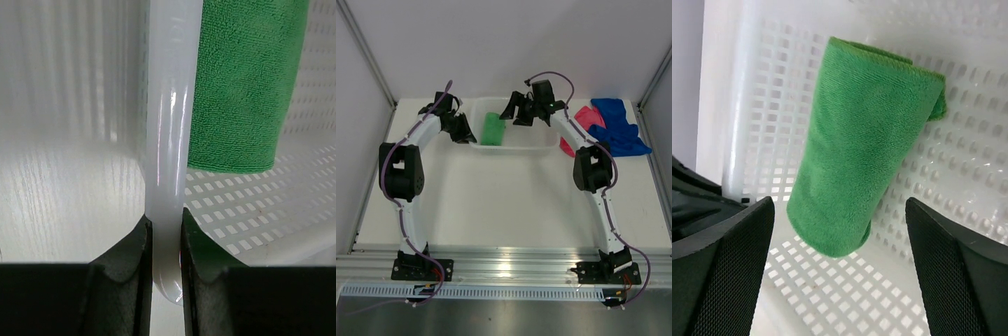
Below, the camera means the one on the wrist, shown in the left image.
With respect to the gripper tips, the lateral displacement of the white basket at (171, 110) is 0.3 cm to the right.
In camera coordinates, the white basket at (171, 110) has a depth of 9.4 cm.
